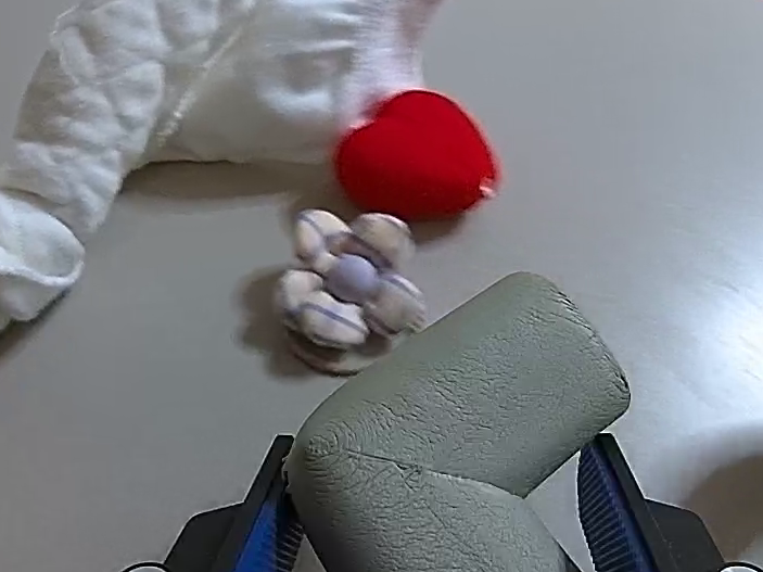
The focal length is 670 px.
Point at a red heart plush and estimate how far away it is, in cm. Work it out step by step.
Location: (417, 160)
Opposite edges: (352, 200), (474, 125)
Span in pixels = √((474 - 352)² + (200 - 125)²) = 143 px
Real span ≈ 4.4 cm
Depth = focal length × real span / span in pixels = 670 × 4.4 / 143 = 20.6 cm
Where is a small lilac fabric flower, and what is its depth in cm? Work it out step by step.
Location: (344, 306)
Opposite edges: (276, 301), (405, 276)
Span in pixels = √((405 - 276)² + (301 - 276)²) = 131 px
Real span ≈ 3.4 cm
Depth = focal length × real span / span in pixels = 670 × 3.4 / 131 = 17.4 cm
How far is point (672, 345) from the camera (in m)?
0.191
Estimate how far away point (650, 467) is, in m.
0.168
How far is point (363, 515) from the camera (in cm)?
8.9
